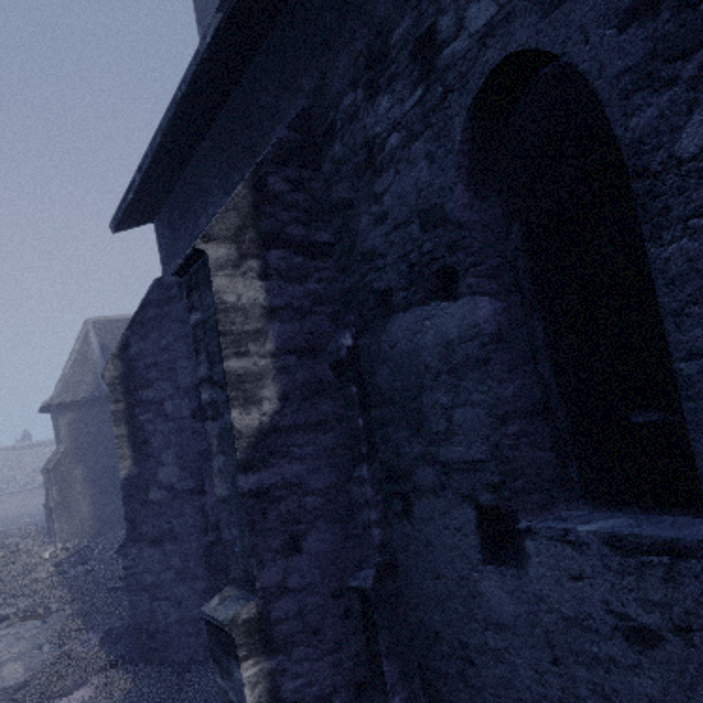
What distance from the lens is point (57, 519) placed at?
26.9 meters

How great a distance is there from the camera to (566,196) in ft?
12.9

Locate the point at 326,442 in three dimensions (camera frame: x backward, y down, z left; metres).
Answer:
(-4.85, 0.75, 0.23)

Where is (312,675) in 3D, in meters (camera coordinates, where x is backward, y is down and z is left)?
(-4.36, 2.47, 0.30)

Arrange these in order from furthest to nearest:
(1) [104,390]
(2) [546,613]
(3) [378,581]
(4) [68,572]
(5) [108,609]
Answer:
(1) [104,390] > (4) [68,572] > (5) [108,609] > (3) [378,581] > (2) [546,613]

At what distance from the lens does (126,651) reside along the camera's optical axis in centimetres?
902

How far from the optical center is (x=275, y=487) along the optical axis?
4.52 metres

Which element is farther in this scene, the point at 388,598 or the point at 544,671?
the point at 388,598

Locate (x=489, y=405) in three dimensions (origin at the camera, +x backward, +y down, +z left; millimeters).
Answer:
(-4008, 362, -845)

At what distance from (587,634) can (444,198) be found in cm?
278

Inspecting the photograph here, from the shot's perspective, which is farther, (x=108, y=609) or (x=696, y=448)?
(x=108, y=609)

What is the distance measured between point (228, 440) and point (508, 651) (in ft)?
7.96

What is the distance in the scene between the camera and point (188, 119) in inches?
265

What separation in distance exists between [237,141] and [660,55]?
179 inches

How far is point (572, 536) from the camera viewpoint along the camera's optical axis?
3.57m

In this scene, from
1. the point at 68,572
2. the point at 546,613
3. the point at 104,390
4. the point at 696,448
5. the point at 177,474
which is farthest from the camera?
the point at 104,390

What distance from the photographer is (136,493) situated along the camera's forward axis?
8.72 metres

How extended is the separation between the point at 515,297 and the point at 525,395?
0.65 metres

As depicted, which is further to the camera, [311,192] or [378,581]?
[311,192]

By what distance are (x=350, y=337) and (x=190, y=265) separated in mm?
1449

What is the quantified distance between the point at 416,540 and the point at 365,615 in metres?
0.72

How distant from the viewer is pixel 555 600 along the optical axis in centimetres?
369

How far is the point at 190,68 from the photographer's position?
5959mm
